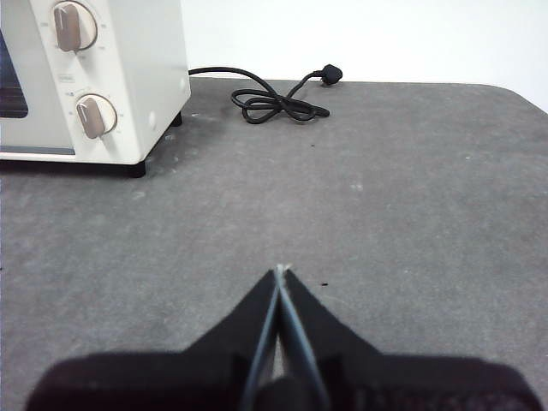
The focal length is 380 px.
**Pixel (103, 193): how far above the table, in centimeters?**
0.0

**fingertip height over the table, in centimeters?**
11.5

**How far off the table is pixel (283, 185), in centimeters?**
0.0

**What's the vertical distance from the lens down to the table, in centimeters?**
21.2

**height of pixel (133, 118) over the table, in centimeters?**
7.2

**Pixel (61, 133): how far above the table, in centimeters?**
5.6

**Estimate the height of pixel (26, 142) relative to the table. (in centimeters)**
4.5

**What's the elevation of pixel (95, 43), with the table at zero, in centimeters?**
13.8

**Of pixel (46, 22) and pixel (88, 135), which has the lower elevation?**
pixel (88, 135)

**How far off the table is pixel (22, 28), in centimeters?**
14.9

